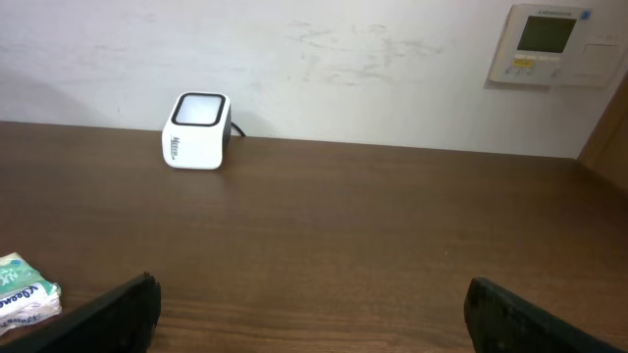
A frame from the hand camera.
The green packet located at (18, 275) left of the gripper?
(a) No (b) Yes
(b) Yes
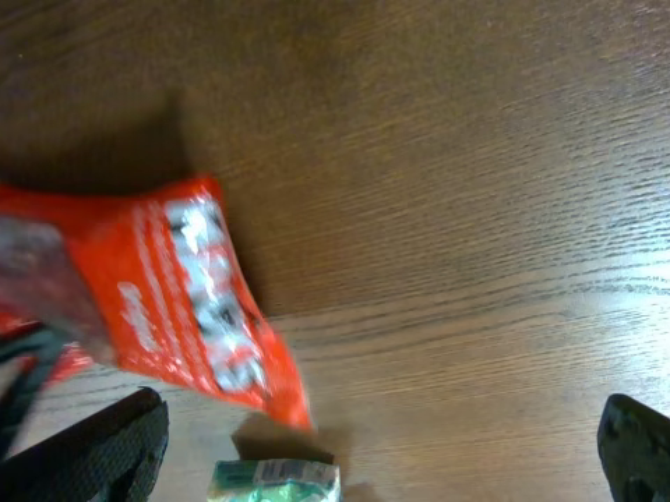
The green packet located at (247, 480) left of the gripper?
(a) No (b) Yes
(b) Yes
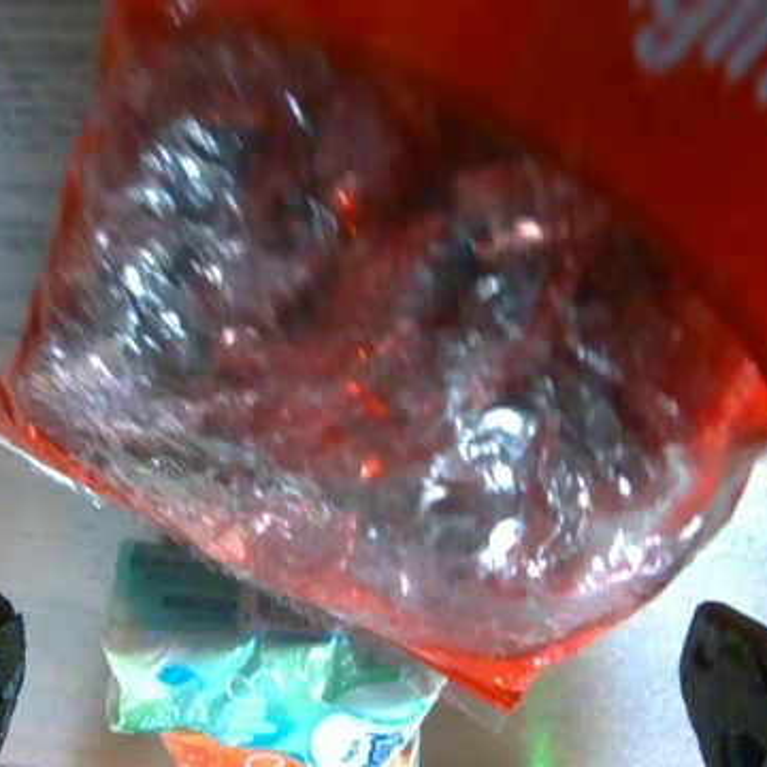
The green packet located at (231, 672) left of the gripper?
(a) No (b) Yes
(b) Yes
